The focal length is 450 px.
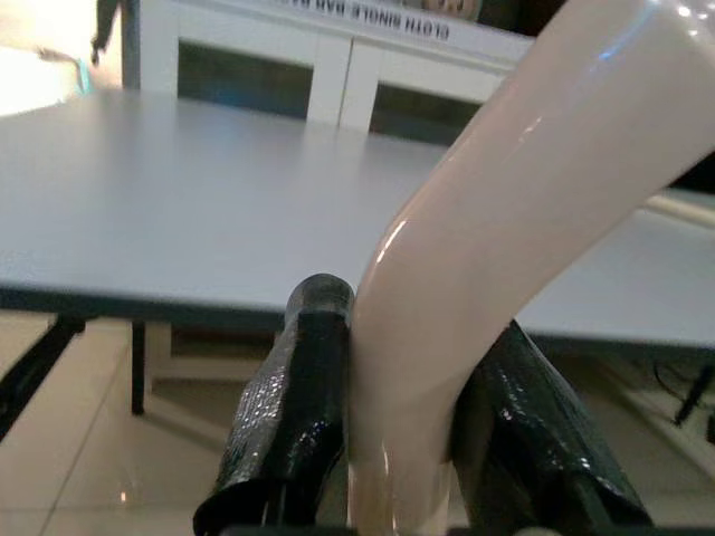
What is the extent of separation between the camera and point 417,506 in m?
0.077

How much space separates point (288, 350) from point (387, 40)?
2.799 ft

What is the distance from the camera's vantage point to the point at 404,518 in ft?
0.255

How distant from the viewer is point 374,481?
0.243ft

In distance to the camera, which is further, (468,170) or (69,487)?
(69,487)

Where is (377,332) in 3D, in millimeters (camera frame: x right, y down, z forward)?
(3, 10, 65)

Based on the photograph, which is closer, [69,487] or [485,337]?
[485,337]

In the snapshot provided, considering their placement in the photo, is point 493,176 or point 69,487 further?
point 69,487

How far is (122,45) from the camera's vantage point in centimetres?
79.4

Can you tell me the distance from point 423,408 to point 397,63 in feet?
2.772

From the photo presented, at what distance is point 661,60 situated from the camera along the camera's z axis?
0.058 metres

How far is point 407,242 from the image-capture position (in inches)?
2.39

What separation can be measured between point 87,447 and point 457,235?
964 millimetres

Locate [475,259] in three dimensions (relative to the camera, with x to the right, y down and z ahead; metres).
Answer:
(0.015, 0.000, 0.058)

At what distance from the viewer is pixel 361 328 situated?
6.6cm

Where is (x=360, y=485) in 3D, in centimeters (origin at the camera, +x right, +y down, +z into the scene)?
(0.1, 3.7, 7.5)

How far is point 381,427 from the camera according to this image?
7.0cm

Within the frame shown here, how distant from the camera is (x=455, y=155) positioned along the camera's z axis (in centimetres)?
6.1

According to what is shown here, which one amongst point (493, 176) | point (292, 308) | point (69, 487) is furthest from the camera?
point (69, 487)

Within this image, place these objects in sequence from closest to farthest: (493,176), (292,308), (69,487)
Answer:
1. (493,176)
2. (292,308)
3. (69,487)

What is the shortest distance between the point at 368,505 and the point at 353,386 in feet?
0.078
